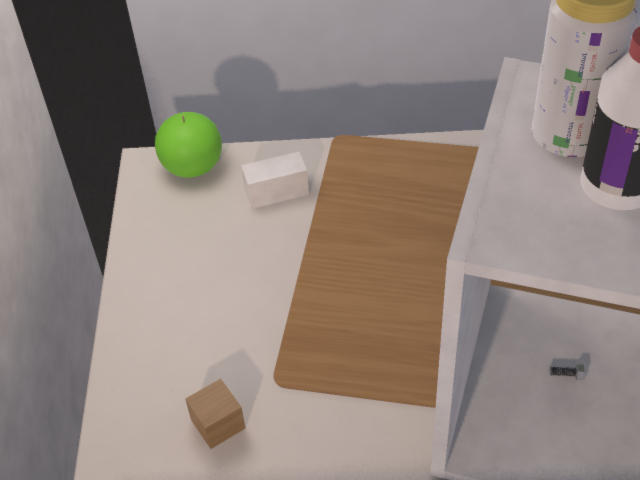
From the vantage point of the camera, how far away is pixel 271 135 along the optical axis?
5.447ft

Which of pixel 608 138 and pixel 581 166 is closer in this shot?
pixel 608 138

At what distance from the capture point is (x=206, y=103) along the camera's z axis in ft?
5.263

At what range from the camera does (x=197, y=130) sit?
123.3 centimetres

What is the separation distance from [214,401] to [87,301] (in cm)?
49.0

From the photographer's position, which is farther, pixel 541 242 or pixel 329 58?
pixel 329 58

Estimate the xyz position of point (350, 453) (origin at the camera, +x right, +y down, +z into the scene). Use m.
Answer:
(0.031, 0.215, 1.014)

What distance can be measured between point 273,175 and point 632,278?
580 mm

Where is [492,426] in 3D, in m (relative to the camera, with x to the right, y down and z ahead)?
(0.173, 0.187, 1.008)

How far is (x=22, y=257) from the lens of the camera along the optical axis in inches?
45.37

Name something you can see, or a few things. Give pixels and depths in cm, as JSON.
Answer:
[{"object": "block", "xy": [215, 413], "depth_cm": 100.3}]

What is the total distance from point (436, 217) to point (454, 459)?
33.4 cm

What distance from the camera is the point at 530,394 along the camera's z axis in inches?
40.57

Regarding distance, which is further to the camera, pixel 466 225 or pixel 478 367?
pixel 478 367

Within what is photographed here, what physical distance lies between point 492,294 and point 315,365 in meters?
0.213

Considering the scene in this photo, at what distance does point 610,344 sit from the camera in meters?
1.066

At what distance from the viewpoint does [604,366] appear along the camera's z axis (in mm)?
1049

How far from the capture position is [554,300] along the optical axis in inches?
43.62
